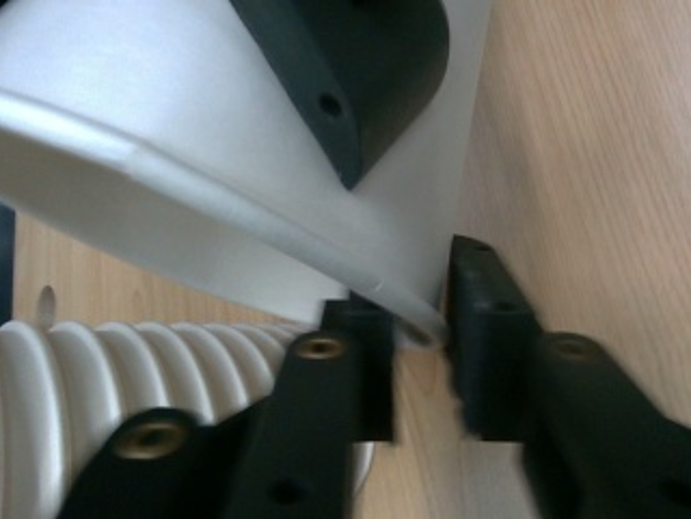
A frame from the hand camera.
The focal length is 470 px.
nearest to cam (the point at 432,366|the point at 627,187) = the point at 627,187
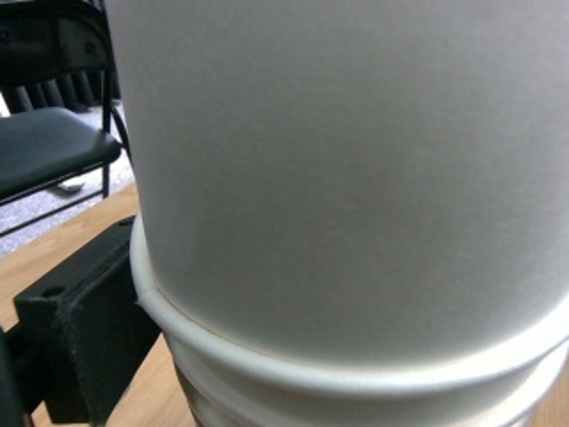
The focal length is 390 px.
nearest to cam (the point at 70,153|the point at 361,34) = the point at 361,34
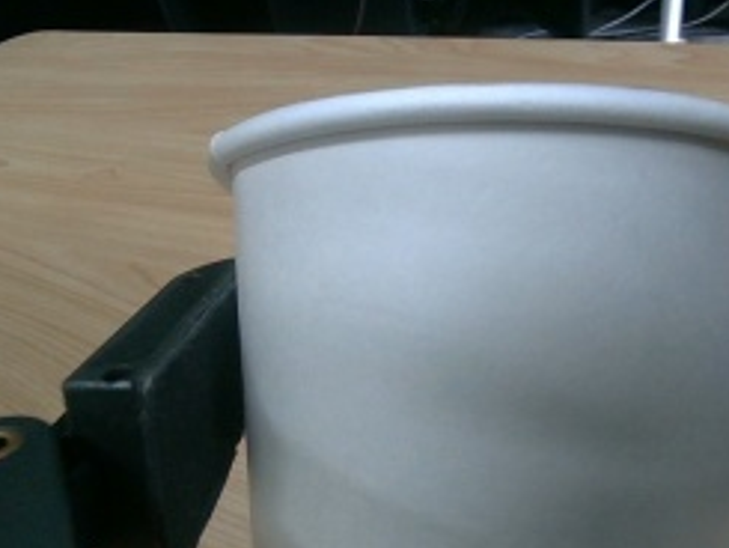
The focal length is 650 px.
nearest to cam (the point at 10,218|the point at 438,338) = the point at 438,338
